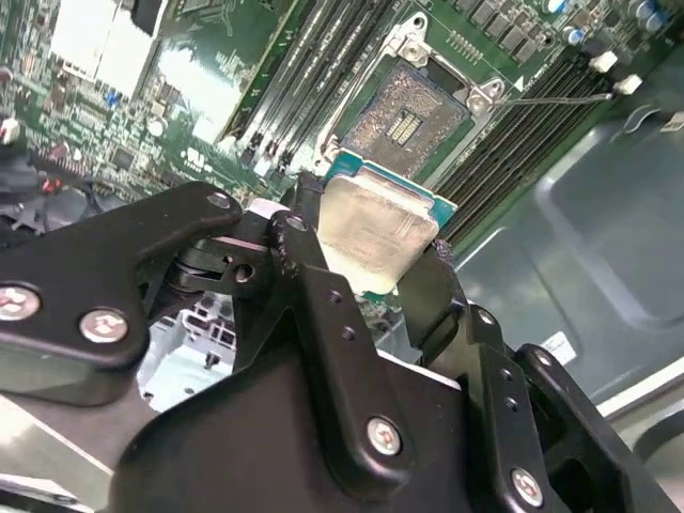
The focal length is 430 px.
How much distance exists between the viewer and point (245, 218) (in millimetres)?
113

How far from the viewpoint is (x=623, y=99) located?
23.5cm

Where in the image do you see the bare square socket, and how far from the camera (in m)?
(412,111), 0.238 m

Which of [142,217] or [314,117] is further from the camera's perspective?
[314,117]

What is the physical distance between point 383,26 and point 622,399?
19.9 centimetres

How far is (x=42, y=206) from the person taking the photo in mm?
270

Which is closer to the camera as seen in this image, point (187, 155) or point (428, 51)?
point (428, 51)

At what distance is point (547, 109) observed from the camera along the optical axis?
0.783ft

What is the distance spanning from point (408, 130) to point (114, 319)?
0.213 meters

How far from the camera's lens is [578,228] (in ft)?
0.738

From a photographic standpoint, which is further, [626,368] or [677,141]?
[677,141]

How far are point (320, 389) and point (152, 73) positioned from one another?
0.228 meters

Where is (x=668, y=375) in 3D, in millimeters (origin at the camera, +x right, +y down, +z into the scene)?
(115, 42, 146)

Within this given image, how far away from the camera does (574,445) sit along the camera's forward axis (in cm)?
9.2

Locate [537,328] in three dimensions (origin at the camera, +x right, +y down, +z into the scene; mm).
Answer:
(100, 38, 214)

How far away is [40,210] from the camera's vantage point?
27.0 centimetres

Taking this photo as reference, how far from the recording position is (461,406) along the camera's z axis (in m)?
0.086

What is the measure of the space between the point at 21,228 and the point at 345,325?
279 millimetres
